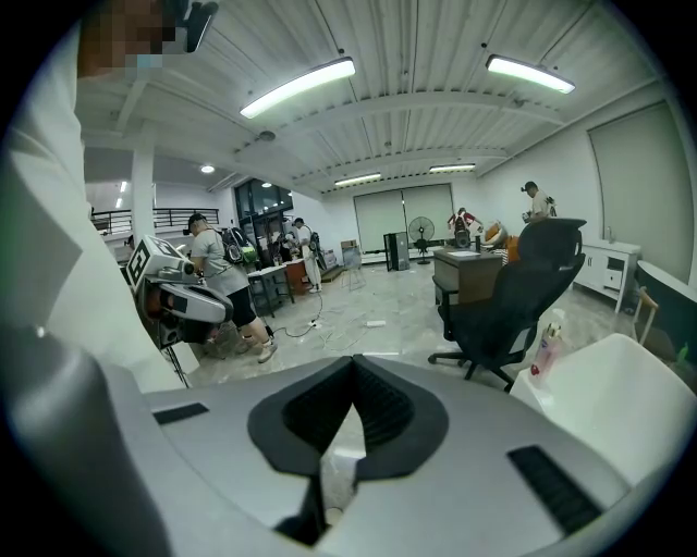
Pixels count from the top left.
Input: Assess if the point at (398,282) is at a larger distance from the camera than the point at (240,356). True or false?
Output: true
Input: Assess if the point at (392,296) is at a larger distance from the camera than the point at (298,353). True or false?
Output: true
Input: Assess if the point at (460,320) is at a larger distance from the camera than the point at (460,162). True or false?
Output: false
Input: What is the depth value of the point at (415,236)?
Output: 466 centimeters
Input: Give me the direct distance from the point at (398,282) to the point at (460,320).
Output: 251 centimeters
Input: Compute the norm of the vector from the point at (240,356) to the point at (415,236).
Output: 494 centimeters
